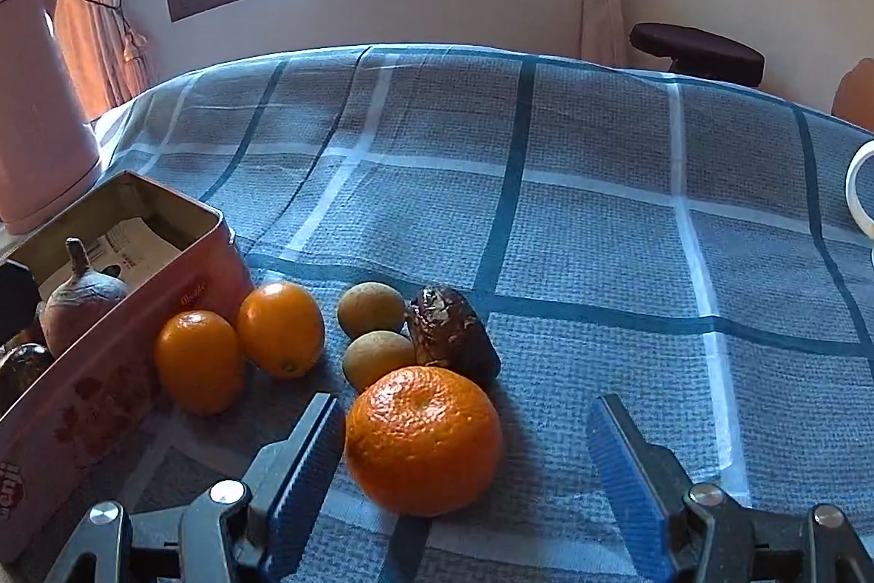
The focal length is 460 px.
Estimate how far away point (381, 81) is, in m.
0.308
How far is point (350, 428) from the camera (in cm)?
12.3
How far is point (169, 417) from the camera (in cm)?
15.2
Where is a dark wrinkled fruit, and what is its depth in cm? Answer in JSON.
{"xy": [448, 336], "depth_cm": 14.4}
